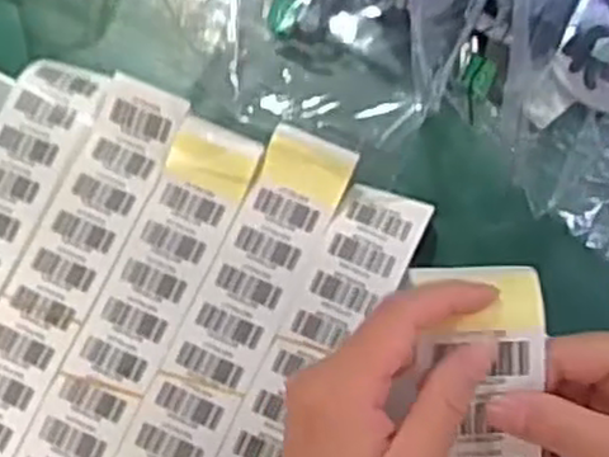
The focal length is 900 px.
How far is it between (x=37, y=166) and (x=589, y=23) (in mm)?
327

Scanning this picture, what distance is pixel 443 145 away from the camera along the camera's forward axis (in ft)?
1.88

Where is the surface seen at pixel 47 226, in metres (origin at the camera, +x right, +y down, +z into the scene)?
(-0.150, 0.001, 0.532)

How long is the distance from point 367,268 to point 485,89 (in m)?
0.14

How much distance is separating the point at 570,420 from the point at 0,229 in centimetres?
34.6

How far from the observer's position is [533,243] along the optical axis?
0.53m

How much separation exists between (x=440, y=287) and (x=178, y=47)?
0.32 m

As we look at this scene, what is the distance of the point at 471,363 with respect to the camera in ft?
1.13

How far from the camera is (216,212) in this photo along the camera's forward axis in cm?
53.0

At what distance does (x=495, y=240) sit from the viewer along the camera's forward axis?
53.5 centimetres

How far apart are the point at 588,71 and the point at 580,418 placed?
25.7 centimetres

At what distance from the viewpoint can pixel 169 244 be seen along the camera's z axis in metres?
0.53

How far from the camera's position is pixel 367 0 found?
1.818 feet

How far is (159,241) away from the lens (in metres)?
0.53

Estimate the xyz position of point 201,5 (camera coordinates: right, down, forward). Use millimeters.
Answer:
(-65, -137, 595)

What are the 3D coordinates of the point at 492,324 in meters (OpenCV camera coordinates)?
(0.075, 0.039, 0.357)

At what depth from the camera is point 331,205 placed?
52.9 cm
